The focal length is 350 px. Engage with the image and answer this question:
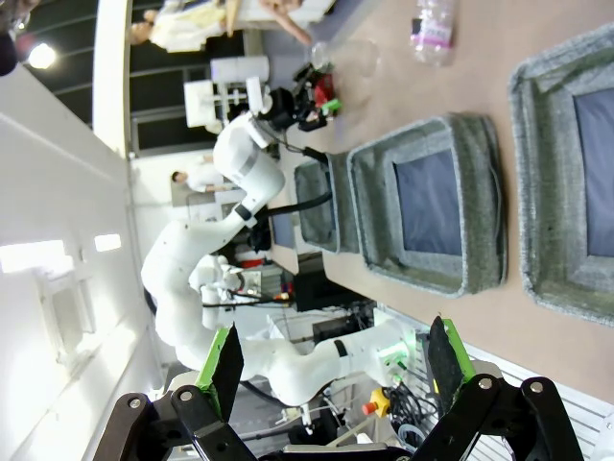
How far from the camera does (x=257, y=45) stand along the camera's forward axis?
4.896 m

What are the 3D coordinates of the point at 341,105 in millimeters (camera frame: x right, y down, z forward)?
(87, -320, 803)

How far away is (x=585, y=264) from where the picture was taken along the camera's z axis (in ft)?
0.892

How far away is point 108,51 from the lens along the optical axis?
479.7 cm

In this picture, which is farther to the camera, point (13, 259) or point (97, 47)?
point (97, 47)

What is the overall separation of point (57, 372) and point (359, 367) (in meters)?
2.384

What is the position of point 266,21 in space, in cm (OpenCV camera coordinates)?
(-32.1, -181.7, 255.8)

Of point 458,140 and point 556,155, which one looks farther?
point 458,140

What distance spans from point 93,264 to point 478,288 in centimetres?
388.1

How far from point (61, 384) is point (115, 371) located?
1.212 meters

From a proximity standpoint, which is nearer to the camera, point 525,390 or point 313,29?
point 525,390

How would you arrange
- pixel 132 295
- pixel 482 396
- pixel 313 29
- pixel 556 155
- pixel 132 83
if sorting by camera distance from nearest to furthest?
pixel 482 396
pixel 556 155
pixel 313 29
pixel 132 295
pixel 132 83

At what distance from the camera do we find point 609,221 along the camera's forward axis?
9.52 inches

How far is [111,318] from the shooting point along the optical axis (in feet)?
11.652

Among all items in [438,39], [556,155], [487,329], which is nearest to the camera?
[556,155]

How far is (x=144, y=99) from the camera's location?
17.148 feet

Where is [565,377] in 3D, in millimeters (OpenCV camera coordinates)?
(304, 162, 307)

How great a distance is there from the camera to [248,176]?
77.4 centimetres

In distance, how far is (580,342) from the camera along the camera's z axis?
0.944 feet

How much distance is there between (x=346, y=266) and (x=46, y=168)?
2938mm

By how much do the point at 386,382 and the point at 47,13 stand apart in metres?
7.640

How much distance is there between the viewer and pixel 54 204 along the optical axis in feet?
8.508

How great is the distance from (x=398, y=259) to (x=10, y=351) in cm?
226.4
